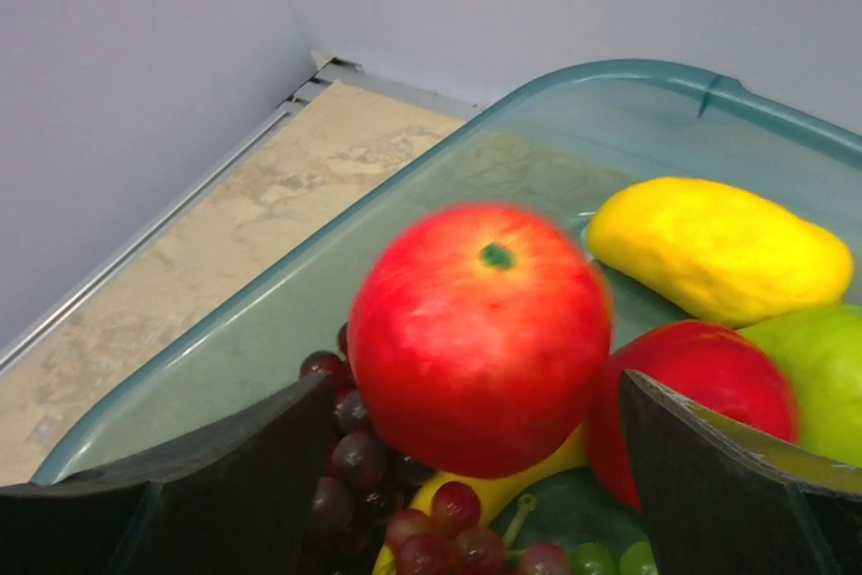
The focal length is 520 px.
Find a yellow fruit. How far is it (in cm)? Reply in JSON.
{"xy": [734, 258], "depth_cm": 22.7}
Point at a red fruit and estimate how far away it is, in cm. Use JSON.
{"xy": [484, 358], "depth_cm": 14.4}
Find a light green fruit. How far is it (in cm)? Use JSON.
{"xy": [861, 368], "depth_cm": 18.7}
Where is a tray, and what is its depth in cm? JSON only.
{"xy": [618, 122], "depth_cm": 27.7}
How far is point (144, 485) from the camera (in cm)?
6.6
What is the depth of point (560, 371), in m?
0.146
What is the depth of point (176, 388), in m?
0.203
